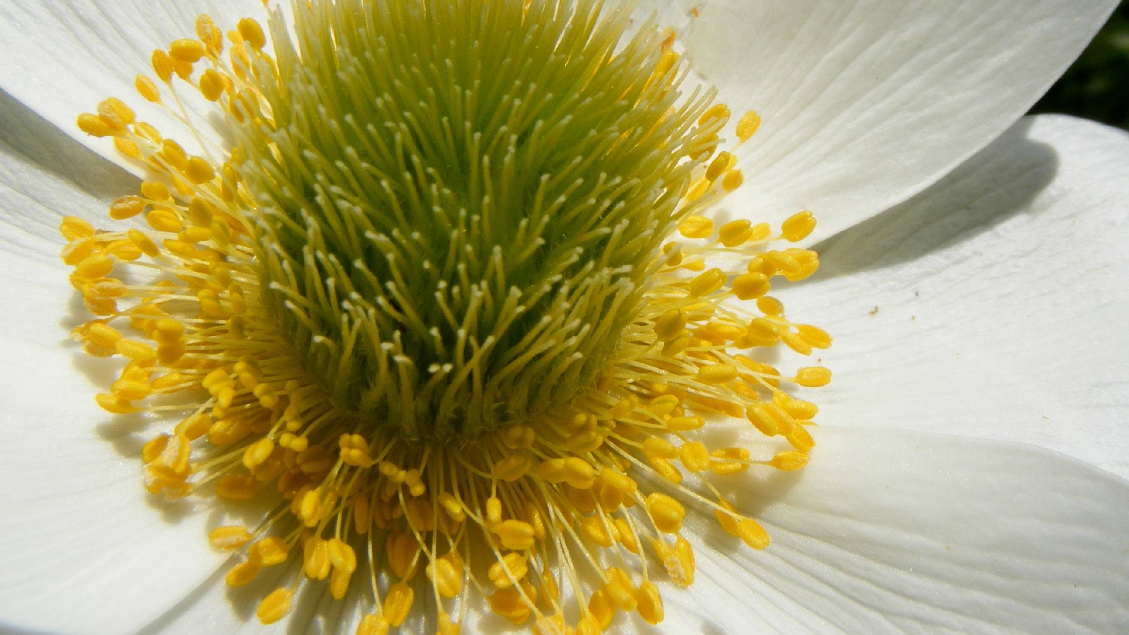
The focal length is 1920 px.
the flower center dome at (447, 292) range from camera - 5.0 cm
the spot at (621, 145) range from camera - 5.2 cm
the green pistil range from camera - 5.0 cm
the spot at (76, 314) range from camera - 5.1 cm
the spot at (512, 391) range from camera - 5.1 cm
the spot at (1036, 350) range from camera - 5.3 cm
3D distance between the flower center dome at (447, 292) and the spot at (76, 314) - 1.0 cm
Distance (the spot at (621, 145), the green pistil at (462, 179)) - 0.5 cm
